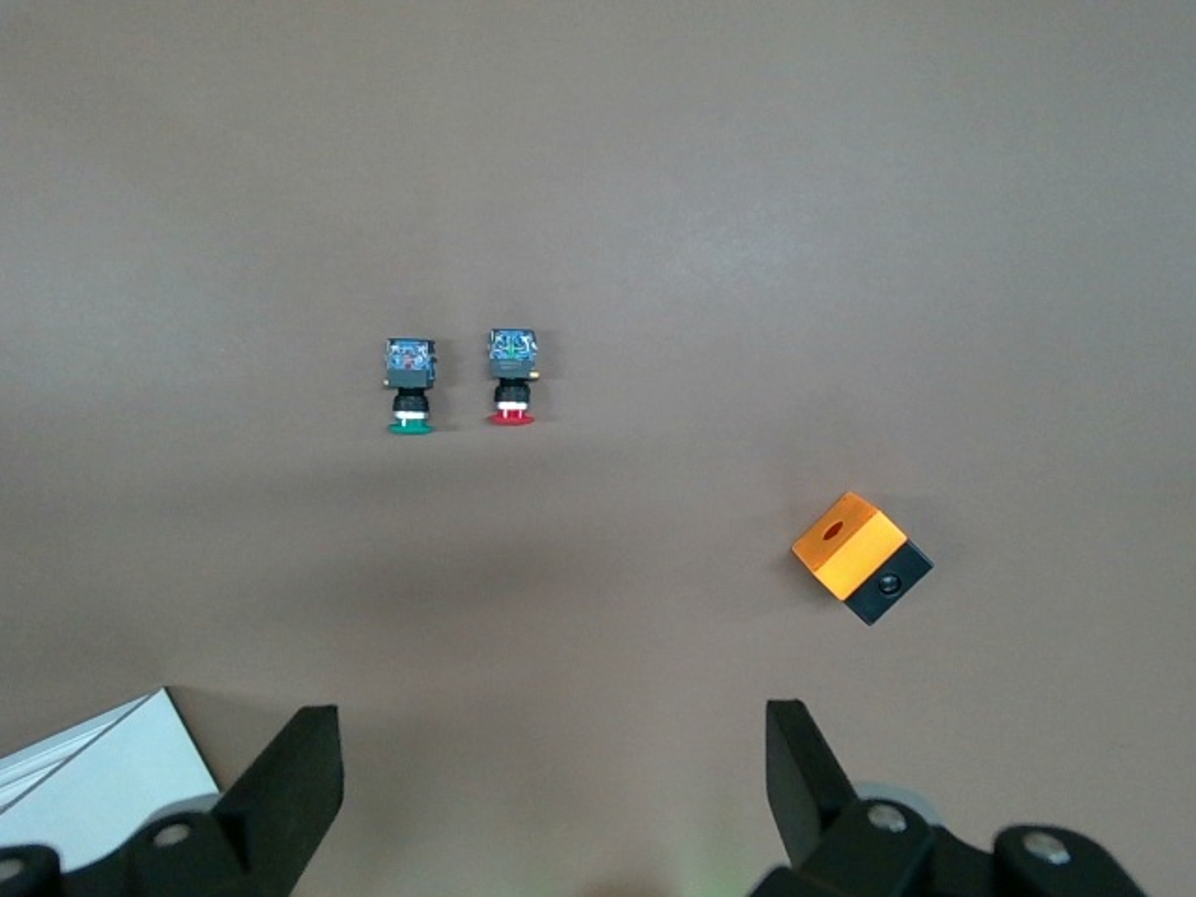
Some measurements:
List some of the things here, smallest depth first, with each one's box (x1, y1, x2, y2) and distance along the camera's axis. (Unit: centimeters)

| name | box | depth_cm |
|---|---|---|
| orange and black block | [792, 493, 933, 626] | 56.4 |
| small blue robot figurine | [383, 338, 435, 435] | 59.6 |
| small blue robot figurine | [490, 329, 538, 426] | 59.8 |

